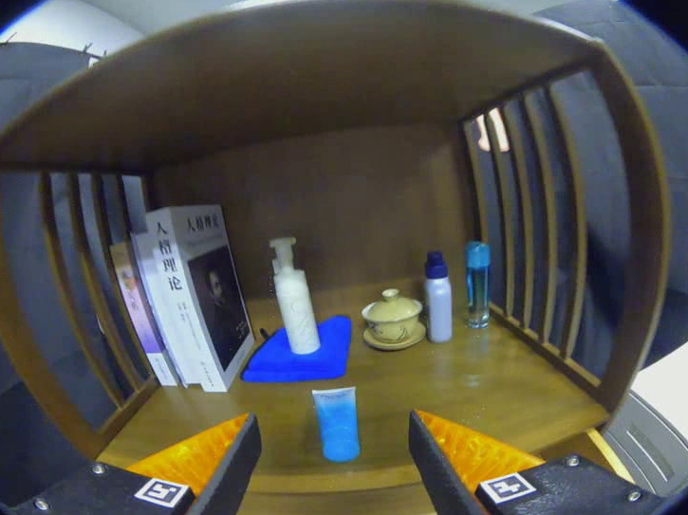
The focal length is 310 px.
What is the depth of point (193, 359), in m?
0.349
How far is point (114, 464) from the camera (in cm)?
21.7
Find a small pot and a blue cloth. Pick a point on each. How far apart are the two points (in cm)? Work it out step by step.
Small pot: at (390, 316), depth ≈ 38.8 cm
Blue cloth: at (276, 366), depth ≈ 38.0 cm
Difference across the image ≈ 16.2 cm
Depth difference = 38.8 − 38.0 = 0.8 cm
Distance = √(difference across the image² + depth difference²) = √(16.2² + 0.8²) = 16.2 cm
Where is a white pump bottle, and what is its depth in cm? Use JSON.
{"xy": [288, 278], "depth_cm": 39.2}
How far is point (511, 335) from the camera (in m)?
0.376
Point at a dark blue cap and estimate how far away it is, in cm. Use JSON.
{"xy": [436, 268], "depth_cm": 37.8}
